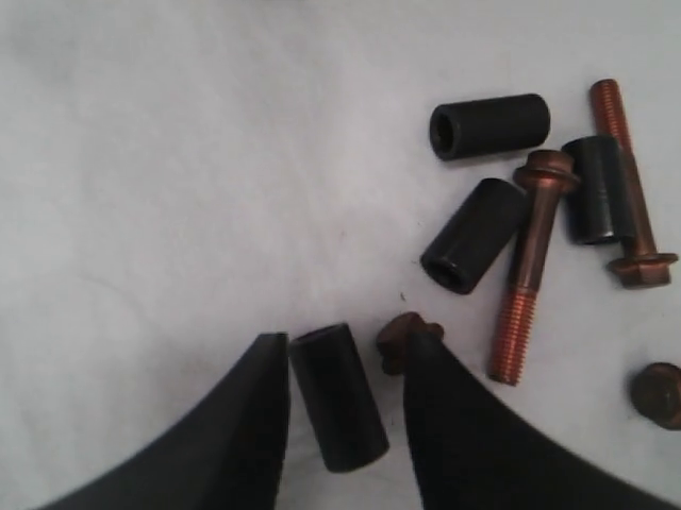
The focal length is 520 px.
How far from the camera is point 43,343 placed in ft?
0.429

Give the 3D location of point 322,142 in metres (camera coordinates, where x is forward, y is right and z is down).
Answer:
(0.157, -0.005, -0.027)

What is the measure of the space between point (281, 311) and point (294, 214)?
0.092 feet

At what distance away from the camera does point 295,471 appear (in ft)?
0.465

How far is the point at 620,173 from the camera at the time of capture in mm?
165

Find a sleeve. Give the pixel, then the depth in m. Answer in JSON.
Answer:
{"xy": [338, 402], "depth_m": 0.131}

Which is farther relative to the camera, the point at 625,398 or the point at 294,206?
the point at 625,398

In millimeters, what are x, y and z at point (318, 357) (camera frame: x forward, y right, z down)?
(132, -6, 31)

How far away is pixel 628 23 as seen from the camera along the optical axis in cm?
19.6

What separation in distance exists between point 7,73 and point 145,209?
48mm

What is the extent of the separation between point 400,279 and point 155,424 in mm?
77

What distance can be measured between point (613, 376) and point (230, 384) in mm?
136

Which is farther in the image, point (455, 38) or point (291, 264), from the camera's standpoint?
point (455, 38)

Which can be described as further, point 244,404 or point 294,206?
point 294,206

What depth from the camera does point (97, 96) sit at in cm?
14.1

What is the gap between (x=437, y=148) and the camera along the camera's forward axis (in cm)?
16.3

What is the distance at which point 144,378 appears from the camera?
0.135m

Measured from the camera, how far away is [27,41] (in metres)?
0.139
